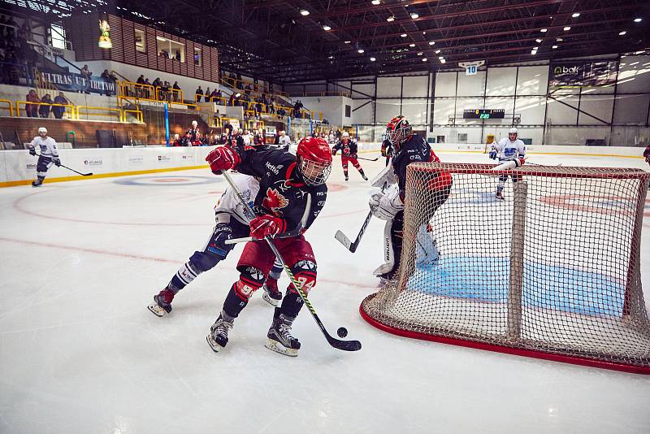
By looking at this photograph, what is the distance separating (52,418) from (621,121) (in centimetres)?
3241

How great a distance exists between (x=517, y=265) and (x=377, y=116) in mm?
31981

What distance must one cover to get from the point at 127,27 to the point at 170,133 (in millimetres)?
7213

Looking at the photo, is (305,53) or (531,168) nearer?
(531,168)

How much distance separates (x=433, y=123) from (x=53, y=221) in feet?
94.5

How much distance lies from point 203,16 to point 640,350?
1979 cm

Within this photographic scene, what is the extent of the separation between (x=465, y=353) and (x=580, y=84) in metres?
30.9

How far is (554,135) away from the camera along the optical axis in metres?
27.6

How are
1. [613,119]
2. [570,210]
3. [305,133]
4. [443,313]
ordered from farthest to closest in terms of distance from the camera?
[613,119], [305,133], [570,210], [443,313]

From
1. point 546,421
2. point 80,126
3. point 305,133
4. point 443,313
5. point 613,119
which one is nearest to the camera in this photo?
point 546,421

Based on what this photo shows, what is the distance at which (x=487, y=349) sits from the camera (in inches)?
84.7

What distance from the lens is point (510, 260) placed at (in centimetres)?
228

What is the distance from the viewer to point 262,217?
6.51ft

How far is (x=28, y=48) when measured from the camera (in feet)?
50.2

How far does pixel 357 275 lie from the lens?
11.2 feet

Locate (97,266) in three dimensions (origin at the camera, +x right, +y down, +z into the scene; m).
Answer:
(-1.96, 0.42, 3.50)

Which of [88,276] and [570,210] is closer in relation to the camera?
[88,276]

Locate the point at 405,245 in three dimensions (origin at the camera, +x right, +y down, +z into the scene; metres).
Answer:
(0.53, 0.19, 2.67)

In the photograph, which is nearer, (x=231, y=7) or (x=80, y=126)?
(x=80, y=126)

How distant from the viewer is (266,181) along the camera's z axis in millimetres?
2102

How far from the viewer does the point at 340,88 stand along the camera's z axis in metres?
34.6

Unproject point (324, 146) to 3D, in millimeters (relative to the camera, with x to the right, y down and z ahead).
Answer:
(-2, -344, 1983)

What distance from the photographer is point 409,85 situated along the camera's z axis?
31.5 metres
